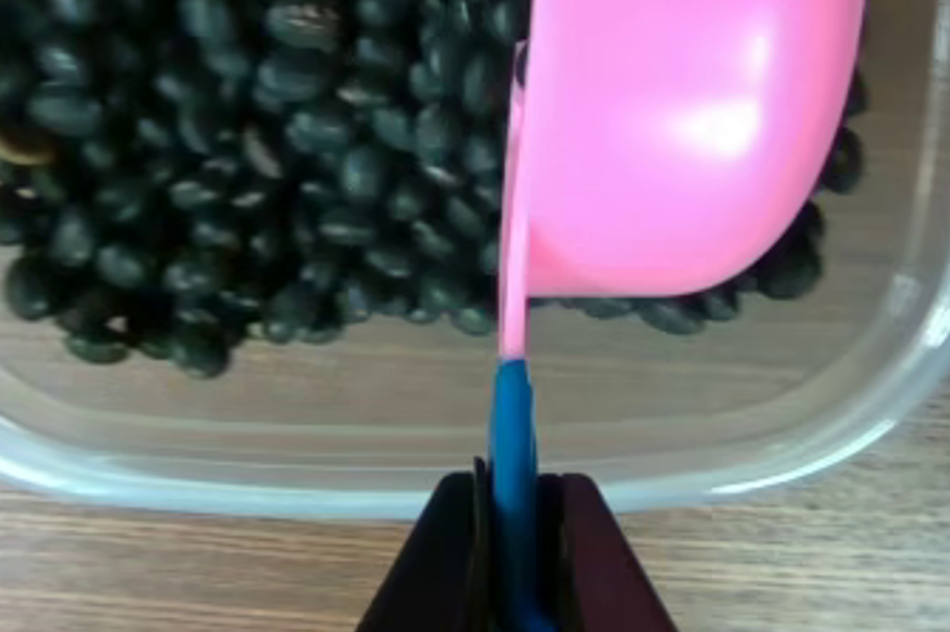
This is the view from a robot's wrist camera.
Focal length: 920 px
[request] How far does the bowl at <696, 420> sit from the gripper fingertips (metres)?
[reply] Distance is 0.124 metres.
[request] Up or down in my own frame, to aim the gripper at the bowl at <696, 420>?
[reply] You'd move down.
